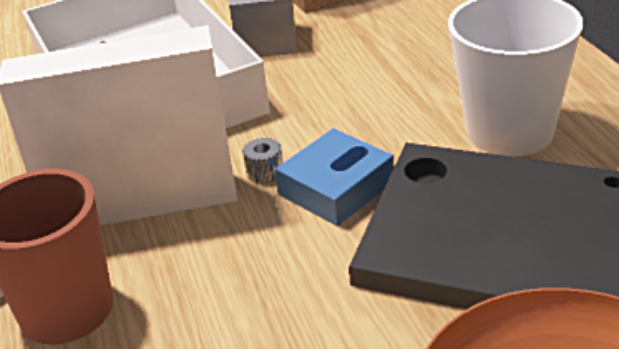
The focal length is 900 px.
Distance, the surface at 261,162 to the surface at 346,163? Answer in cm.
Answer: 6
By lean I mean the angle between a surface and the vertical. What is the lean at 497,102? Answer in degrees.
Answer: 8
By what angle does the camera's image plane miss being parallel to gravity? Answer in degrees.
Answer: 37
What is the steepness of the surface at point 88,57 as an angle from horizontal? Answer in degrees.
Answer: 0
